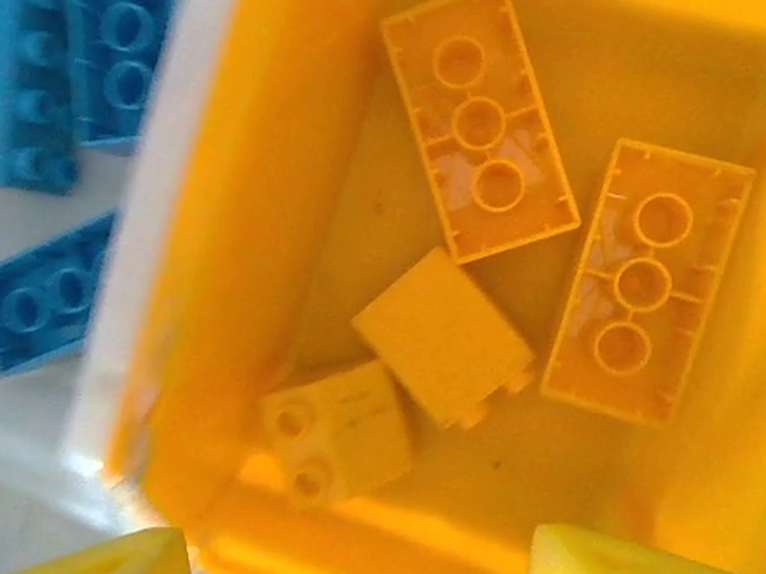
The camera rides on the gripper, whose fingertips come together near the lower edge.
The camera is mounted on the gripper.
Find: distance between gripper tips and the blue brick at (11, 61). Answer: About 16.9 cm.
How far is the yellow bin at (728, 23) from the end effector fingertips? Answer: About 14.1 cm.
